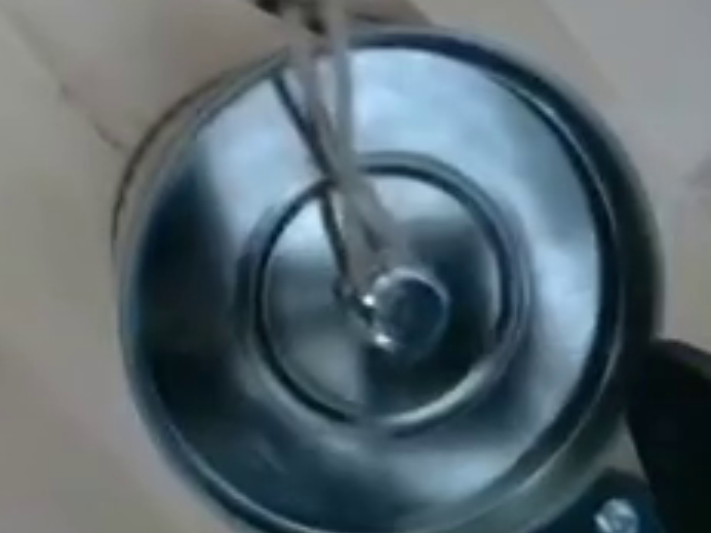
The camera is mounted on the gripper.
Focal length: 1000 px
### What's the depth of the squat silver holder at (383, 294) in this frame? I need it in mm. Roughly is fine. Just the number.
142

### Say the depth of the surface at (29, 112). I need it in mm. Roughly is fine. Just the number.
206

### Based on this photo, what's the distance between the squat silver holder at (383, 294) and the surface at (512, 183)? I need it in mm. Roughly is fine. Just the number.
23

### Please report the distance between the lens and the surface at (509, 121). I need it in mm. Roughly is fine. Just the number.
139

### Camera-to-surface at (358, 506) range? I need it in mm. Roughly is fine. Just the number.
147

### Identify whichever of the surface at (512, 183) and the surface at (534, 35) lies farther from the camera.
surface at (534, 35)

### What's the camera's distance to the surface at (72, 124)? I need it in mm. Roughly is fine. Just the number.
208

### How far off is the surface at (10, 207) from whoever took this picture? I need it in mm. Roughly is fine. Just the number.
207

